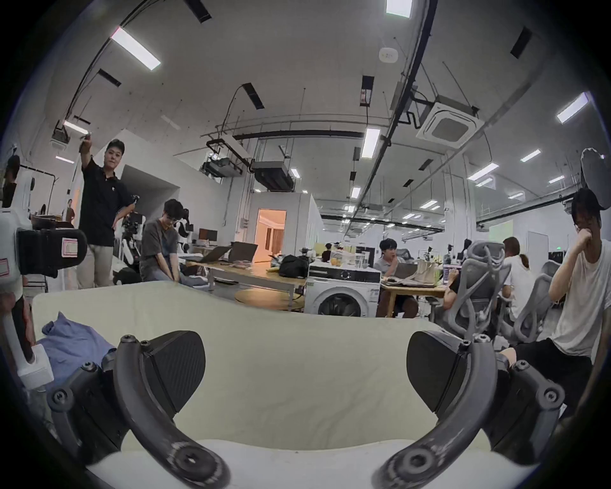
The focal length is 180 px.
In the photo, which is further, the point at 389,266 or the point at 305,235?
the point at 305,235

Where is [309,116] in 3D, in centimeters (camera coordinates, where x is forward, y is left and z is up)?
(486.0, -13.6, 409.1)

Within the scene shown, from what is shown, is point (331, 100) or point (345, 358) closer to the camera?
point (345, 358)

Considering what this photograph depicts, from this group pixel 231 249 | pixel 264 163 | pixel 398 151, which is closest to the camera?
pixel 231 249

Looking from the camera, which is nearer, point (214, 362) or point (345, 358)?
point (214, 362)

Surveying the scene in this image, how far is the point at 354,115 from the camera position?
4.529 meters

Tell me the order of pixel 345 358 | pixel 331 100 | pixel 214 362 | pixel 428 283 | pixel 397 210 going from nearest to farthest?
pixel 214 362 → pixel 345 358 → pixel 428 283 → pixel 331 100 → pixel 397 210

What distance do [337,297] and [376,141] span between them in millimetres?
3507

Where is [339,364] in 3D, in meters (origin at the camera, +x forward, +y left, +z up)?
(0.525, -0.117, -0.410)

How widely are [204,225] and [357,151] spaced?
6462 mm

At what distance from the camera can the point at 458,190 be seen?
4873 millimetres

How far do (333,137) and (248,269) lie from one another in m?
6.419

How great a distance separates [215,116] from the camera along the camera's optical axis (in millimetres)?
4806

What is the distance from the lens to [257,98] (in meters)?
4.177

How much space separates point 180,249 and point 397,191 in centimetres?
973.5

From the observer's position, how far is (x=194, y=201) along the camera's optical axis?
15.922 ft

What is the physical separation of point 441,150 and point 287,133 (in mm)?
5829

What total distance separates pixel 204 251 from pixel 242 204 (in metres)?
2.618

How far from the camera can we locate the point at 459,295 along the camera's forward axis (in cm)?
98.4

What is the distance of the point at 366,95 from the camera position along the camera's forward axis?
3661 mm

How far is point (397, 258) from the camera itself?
6.763ft

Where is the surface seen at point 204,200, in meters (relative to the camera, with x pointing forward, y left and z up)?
(5.294, 3.351, 1.480)

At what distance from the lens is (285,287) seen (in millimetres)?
1387
